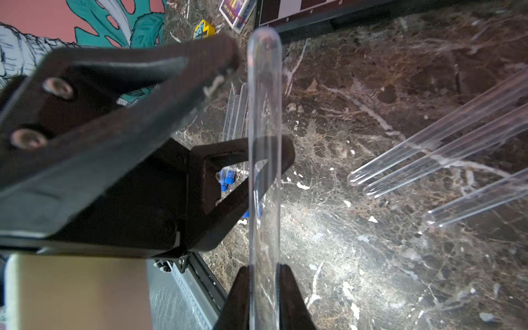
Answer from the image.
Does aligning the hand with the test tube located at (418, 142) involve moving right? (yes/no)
Yes.

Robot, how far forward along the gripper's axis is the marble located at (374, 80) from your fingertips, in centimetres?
Approximately 15.1 centimetres.

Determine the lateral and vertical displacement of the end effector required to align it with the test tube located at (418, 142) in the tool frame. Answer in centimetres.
Right 14.4 centimetres, up 3.3 centimetres.

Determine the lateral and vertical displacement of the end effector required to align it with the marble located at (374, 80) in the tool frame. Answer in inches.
Right 4.6 inches, up 3.1 inches.

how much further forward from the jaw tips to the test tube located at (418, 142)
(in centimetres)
Approximately 10.1 centimetres.

